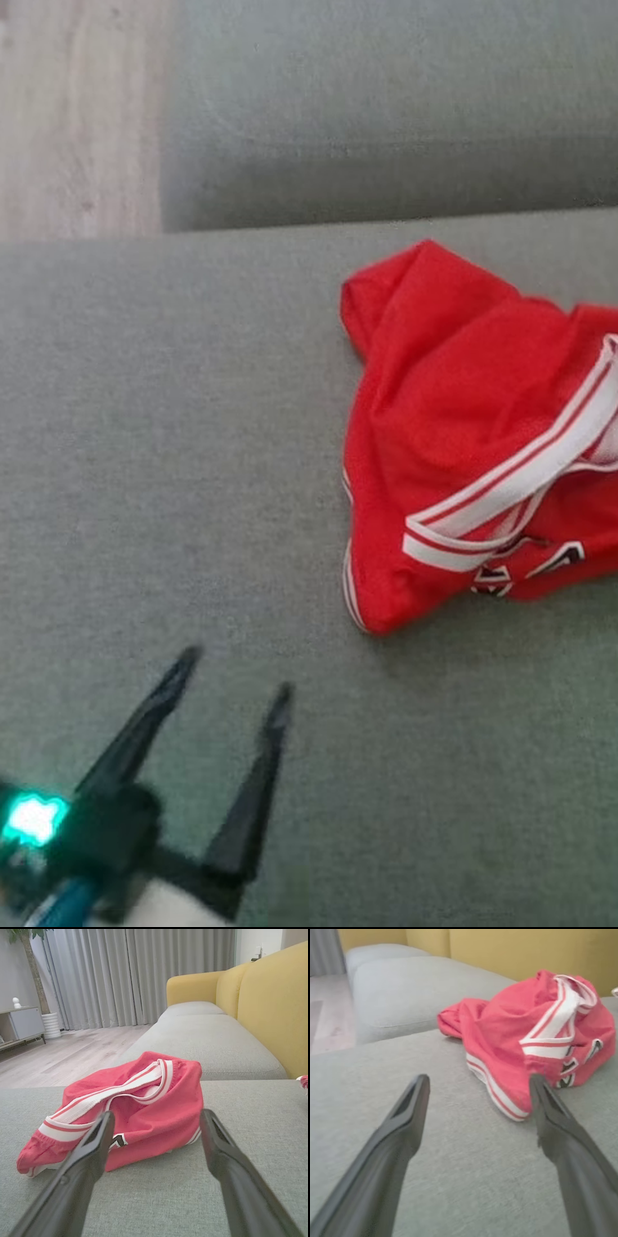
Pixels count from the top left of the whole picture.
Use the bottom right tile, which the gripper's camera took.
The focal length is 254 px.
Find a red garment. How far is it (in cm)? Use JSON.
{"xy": [539, 1029], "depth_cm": 23.5}
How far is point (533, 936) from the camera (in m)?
0.882
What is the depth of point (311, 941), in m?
2.910
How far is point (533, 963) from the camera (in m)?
0.911
